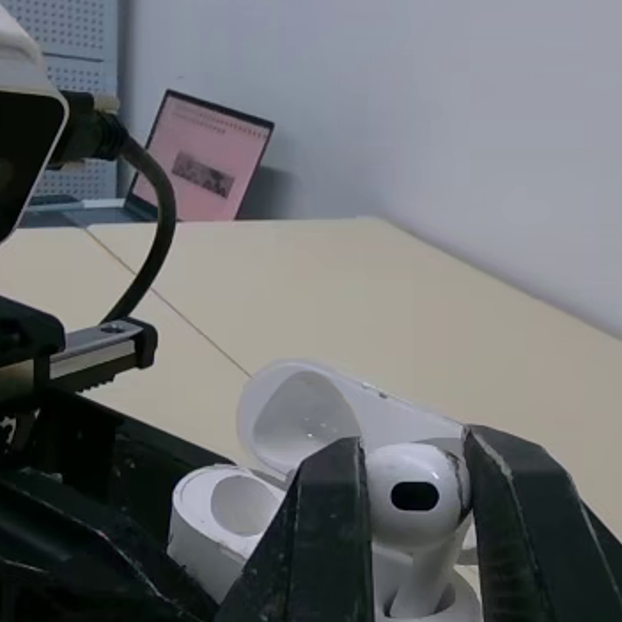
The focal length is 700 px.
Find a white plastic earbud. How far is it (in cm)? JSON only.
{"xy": [412, 491], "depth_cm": 9.3}
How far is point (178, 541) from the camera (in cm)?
10.3
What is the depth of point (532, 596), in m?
0.066
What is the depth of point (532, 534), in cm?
7.0
